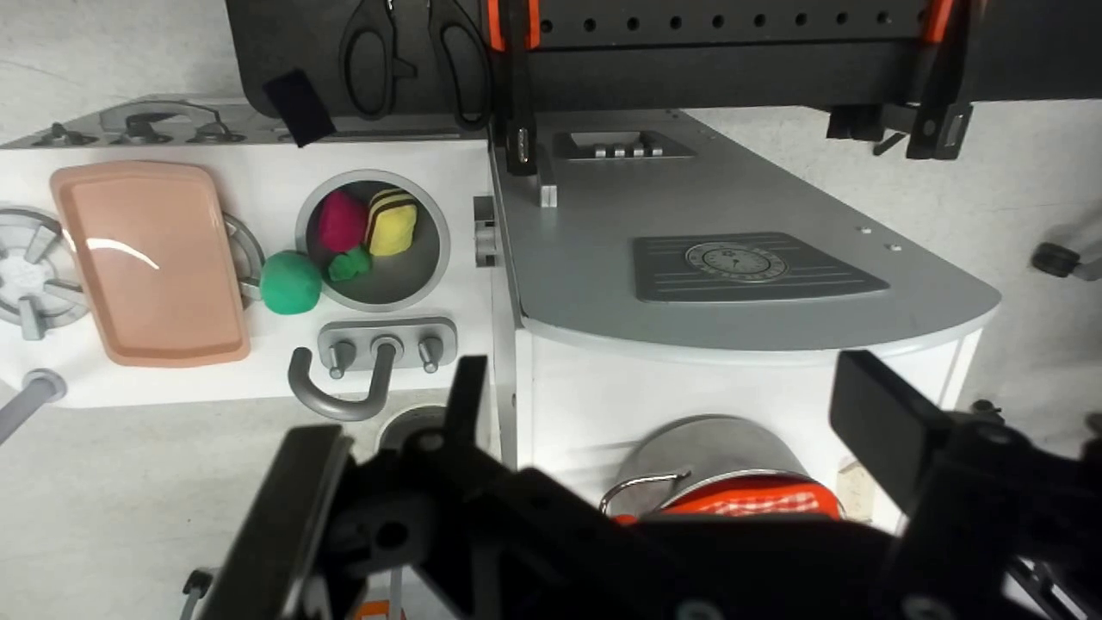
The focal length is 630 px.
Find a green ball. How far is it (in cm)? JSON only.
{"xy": [288, 274], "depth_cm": 65.4}
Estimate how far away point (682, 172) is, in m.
0.55
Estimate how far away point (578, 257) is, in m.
0.38
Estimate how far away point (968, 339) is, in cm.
34.6
